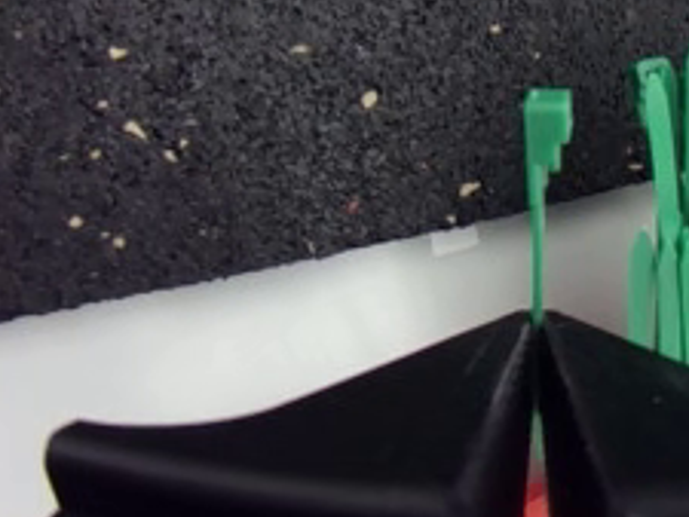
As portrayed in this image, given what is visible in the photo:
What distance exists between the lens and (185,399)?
0.20 m

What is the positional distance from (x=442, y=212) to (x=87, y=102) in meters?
0.10

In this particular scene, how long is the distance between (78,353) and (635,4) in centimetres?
20.1

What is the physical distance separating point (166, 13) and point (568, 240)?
0.458 feet

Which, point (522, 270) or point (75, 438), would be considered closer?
point (75, 438)

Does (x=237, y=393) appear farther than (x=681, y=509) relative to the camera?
Yes

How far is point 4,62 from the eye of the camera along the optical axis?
0.550ft

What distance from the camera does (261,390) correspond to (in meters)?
0.20

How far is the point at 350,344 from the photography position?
0.20 meters

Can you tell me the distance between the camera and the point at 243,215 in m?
0.18

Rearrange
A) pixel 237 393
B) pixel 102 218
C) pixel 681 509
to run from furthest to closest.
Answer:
pixel 237 393
pixel 102 218
pixel 681 509

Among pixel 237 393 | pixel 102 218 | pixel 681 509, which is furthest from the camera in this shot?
pixel 237 393

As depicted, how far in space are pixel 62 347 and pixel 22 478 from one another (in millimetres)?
45

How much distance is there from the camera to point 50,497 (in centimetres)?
19.0

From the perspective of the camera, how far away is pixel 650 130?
111mm

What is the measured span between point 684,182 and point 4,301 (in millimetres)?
169

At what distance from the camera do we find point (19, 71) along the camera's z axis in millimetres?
169

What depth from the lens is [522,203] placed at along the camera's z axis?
0.648 feet

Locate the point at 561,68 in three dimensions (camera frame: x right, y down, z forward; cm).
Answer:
(6.4, -5.7, 19.5)

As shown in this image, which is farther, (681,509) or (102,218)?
(102,218)

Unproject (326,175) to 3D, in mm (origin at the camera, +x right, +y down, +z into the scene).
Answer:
(-5, -22, 187)

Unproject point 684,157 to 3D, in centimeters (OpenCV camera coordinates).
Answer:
(6.2, -1.8, 11.5)

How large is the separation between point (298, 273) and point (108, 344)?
0.06 meters
